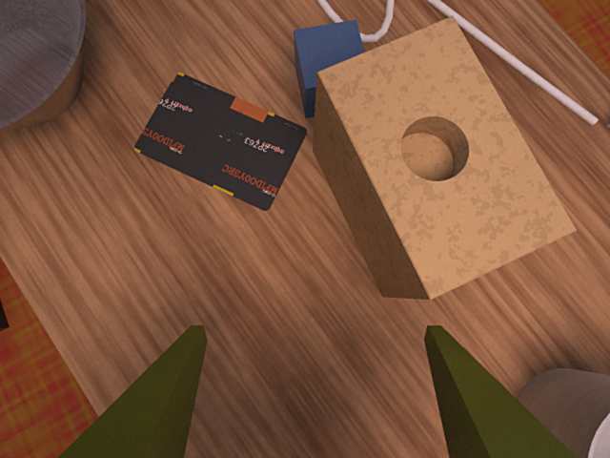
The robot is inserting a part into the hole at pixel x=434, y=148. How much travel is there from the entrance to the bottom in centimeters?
1.4 cm
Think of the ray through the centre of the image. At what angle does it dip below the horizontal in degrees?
80 deg
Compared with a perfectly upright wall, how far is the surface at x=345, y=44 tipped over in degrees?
90 deg
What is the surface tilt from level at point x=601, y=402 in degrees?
90 deg
